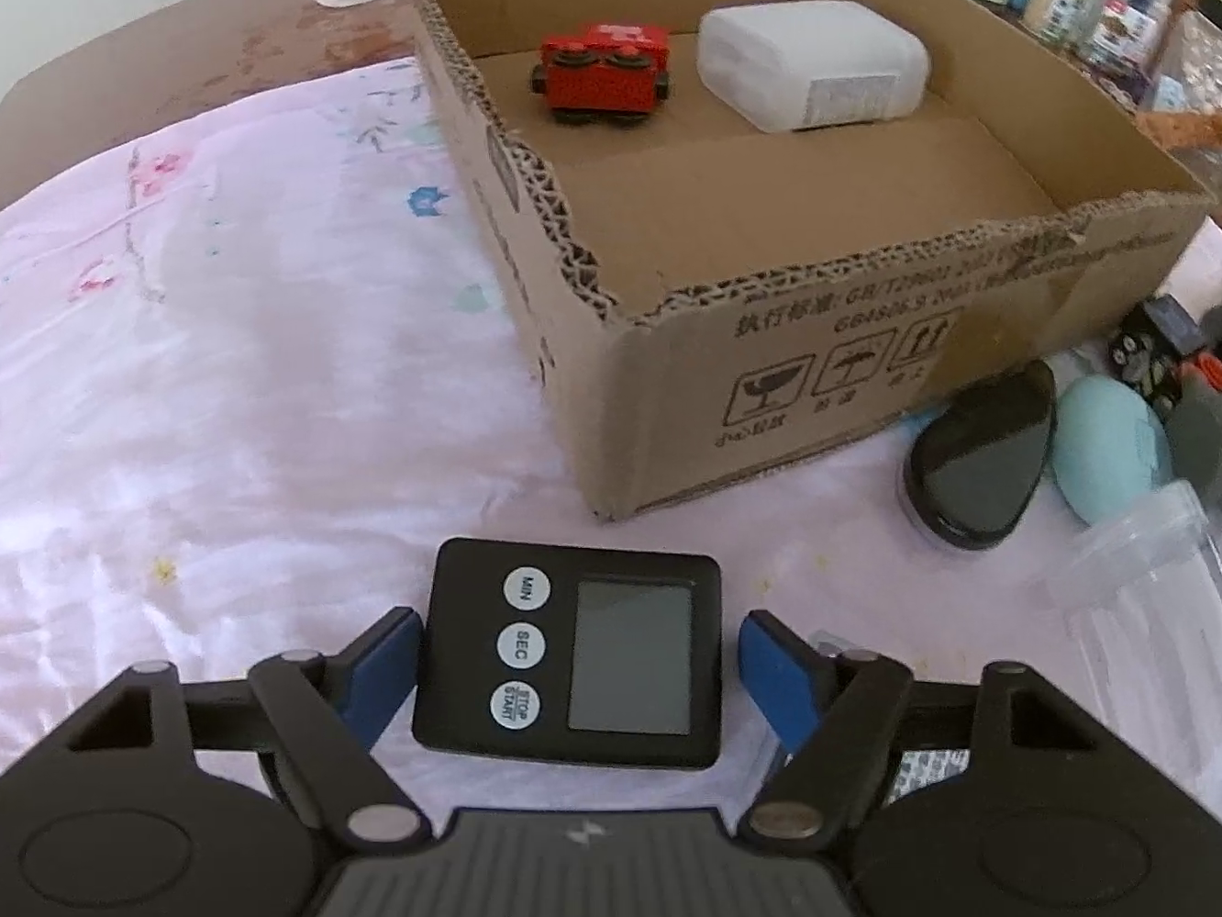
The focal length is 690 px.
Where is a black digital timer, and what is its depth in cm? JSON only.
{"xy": [554, 653], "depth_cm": 13.4}
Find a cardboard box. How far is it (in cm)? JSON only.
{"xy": [727, 300], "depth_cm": 11.1}
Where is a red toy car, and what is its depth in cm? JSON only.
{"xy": [610, 72], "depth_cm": 22.9}
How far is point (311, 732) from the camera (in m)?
0.075
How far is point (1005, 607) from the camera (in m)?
0.162
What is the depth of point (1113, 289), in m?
0.176
